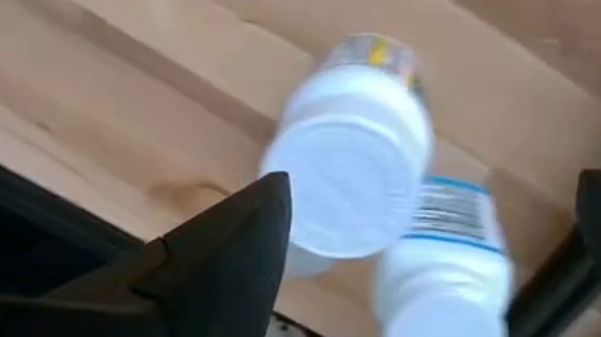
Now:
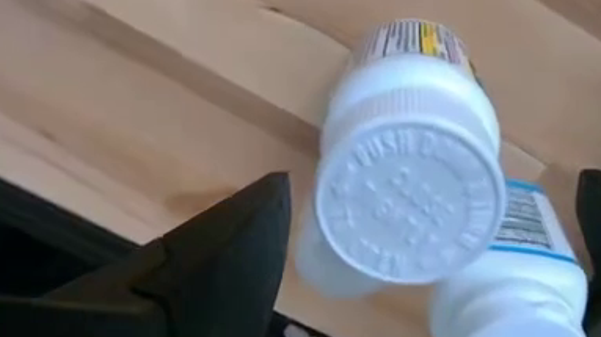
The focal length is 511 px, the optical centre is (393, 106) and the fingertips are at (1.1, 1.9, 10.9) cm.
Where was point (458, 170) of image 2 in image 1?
[380, 162]
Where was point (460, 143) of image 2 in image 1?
[382, 140]
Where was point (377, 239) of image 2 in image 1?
[313, 218]
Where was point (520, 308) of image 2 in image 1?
[442, 286]
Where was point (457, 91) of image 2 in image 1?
[390, 99]
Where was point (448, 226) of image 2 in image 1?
[371, 210]
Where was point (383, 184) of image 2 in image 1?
[320, 173]
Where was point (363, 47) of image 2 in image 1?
[326, 58]
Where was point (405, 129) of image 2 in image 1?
[339, 128]
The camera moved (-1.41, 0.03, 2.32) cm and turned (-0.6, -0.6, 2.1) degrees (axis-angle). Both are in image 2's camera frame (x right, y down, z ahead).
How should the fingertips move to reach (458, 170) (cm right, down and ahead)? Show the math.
In image 1: (380, 162)
Lens distortion: small
Corrected for the turn = (380, 162) rotated by (0.6, 0.6, -2.1) degrees = (387, 157)
Parallax in x = 387 - 458 = -71 px
Pixels from centre = 387 - 393 = -6 px
Depth = (focal length * move right - pixels from centre * move ahead) / parallax = (511 * (-1.41) - (-6) * 2.32) / (-71) = (-720.51 - (-13.92)) / (-71) = -706.59 / (-71) = 10.0 cm
Right of the camera = (x - centre x) * depth / focal length = (458 - 393) * 10.0 / 511 = 1.3 cm
Down from the camera = (y - centre y) * depth / focal length = (170 - 106) * 10.0 / 511 = 1.3 cm
From the fingertips = (right, down, depth) - fingertips = (1.3, 1.3, 10.0) - (1.1, 1.9, 10.9) = (0.2, -0.6, -0.9) cm
Between the fingers? yes
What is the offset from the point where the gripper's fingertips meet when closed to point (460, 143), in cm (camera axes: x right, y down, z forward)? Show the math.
In image 1: (382, 140)
Lens distortion: small
Corrected for the turn = (382, 140) rotated by (0.6, 0.6, -2.1) degrees = (389, 135)
Parallax in x = 389 - 460 = -71 px
Pixels from centre = 389 - 393 = -4 px
Depth = (focal length * move right - pixels from centre * move ahead) / parallax = (511 * (-1.41) - (-4) * 2.32) / (-71) = (-720.51 - (-9.28)) / (-71) = -711.23 / (-71) = 10.0 cm
Right of the camera = (x - centre x) * depth / focal length = (460 - 393) * 10.0 / 511 = 1.3 cm
Down from the camera = (y - centre y) * depth / focal length = (143 - 106) * 10.0 / 511 = 0.7 cm
From the fingertips = (right, down, depth) - fingertips = (1.3, 0.7, 10.0) - (1.1, 1.9, 10.9) = (0.2, -1.2, -0.9) cm
Between the fingers? maybe
